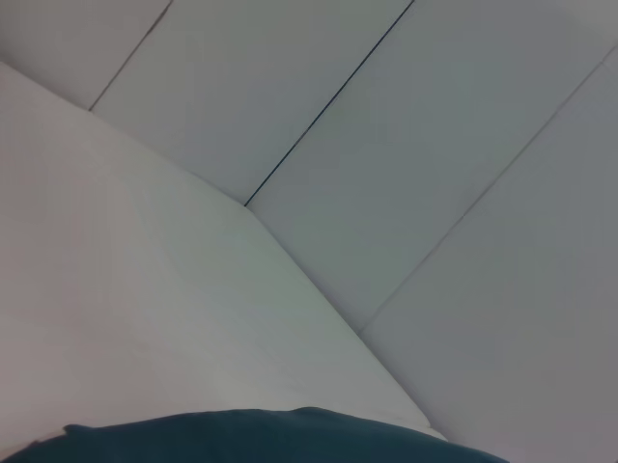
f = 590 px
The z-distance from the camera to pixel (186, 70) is 38.3 inches.
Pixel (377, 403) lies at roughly 28.9 inches from the camera.
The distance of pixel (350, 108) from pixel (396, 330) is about 17.8 inches.
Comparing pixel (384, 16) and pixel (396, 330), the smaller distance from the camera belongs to pixel (396, 330).
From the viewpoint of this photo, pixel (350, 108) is 45.2 inches away.
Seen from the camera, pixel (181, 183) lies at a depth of 37.8 inches.
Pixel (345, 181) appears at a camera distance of 43.5 inches.
